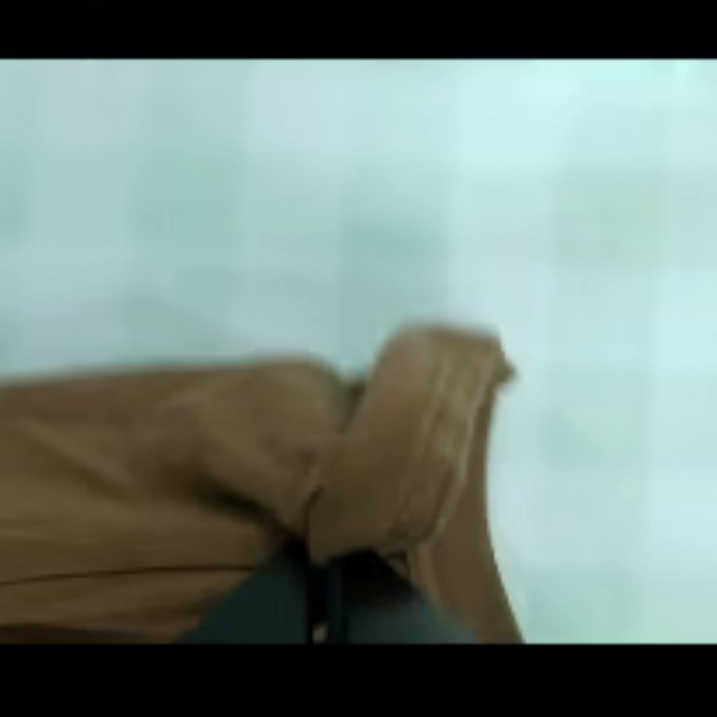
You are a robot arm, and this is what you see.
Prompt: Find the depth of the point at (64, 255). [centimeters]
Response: ~30.4 centimeters

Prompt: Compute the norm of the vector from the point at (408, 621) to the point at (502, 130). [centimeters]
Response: ~23.2 centimeters

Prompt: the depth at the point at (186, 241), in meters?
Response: ~0.307 meters

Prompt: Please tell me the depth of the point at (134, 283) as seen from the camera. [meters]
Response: ~0.304 meters

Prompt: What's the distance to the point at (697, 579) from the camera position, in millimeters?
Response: ~308 millimeters

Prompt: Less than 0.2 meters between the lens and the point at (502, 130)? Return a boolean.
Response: False

